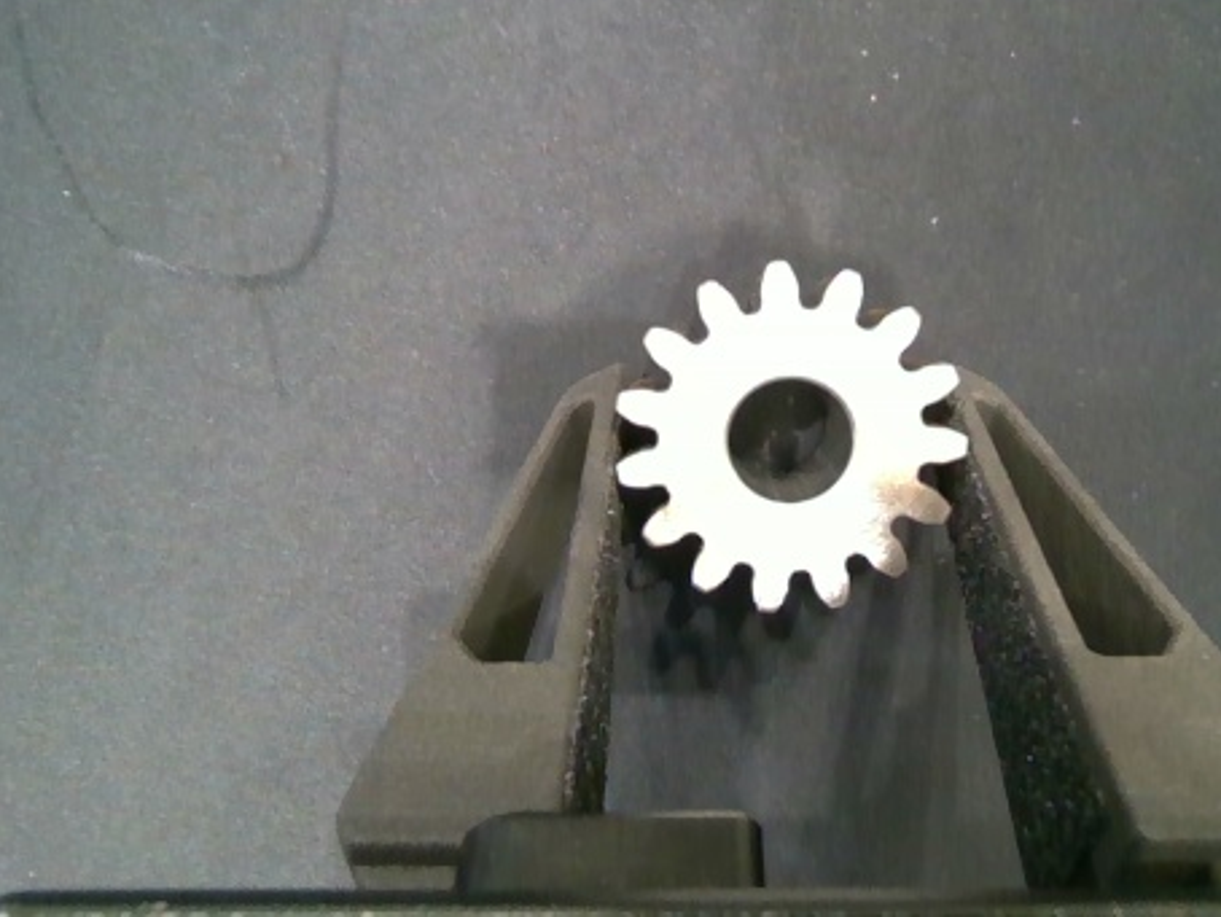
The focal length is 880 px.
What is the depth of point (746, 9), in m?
0.12
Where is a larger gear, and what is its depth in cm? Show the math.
Position in the image: (786, 367)
Edges: (792, 270), (792, 576)
Apparent span = 576 − 270 = 306 px
True span ≈ 3.6 cm
Depth = focal length × true span / apparent span = 880 × 3.6 / 306 = 10.4 cm
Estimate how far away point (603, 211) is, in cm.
12.5
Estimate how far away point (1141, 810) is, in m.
0.06
